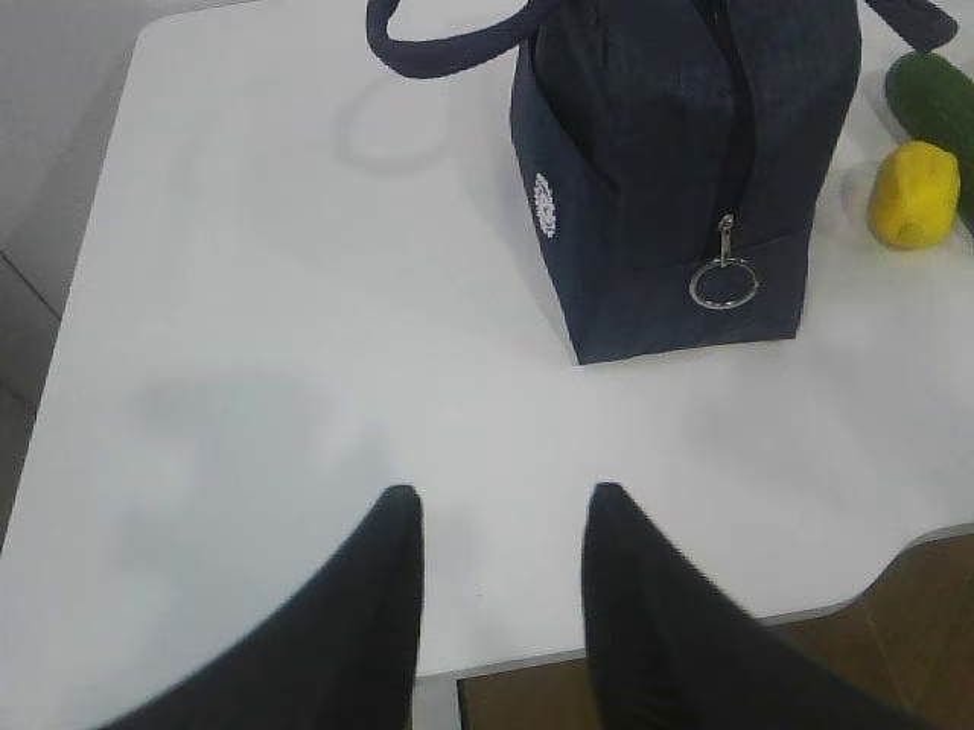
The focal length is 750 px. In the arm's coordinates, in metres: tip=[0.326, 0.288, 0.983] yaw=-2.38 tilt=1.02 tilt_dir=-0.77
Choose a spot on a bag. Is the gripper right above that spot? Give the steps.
Bag: pixel (670, 137)
Where the gripper would land: below the picture
Gap right in the picture ≈ 0.068 m
Gap up in the picture ≈ 0.219 m
Picture right, in the arm's axes = (cos(yaw), sin(yaw)) = (cos(-2.38), sin(-2.38)) = (-0.724, -0.690)
Picture up, in the arm's axes = (-sin(yaw), cos(yaw)) = (0.690, -0.724)
Move = gap right × picture right + gap up × picture up = 0.068 × (-0.724, -0.690) + 0.219 × (0.690, -0.724) = (0.102, -0.205) m
New position = tip + move = (0.326, 0.288) + (0.102, -0.205) = (0.428, 0.083) m
Distance to move = √(0.102² + (-0.205)²) = 0.229 m
Lined up (within 0.02 m)? 0.229 ≥ 0.02, so no
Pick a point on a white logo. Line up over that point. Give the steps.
White logo: pixel (544, 203)
Where the gripper would land: below the picture
Gap right in the picture ≈ 0.017 m
Gap up in the picture ≈ 0.270 m
Picture right, in the arm's axes = (cos(yaw), sin(yaw)) = (cos(-2.38), sin(-2.38)) = (-0.724, -0.690)
Picture up, in the arm's axes = (-sin(yaw), cos(yaw)) = (0.690, -0.724)
Move = gap right × picture right + gap up × picture up = 0.017 × (-0.724, -0.690) + 0.270 × (0.690, -0.724) = (0.174, -0.207) m
New position = tip + move = (0.326, 0.288) + (0.174, -0.207) = (0.500, 0.081) m
Distance to move = √(0.174² + (-0.207)²) = 0.270 m
Lined up before moving (within 0.02 m)? 0.270 ≥ 0.02, so no
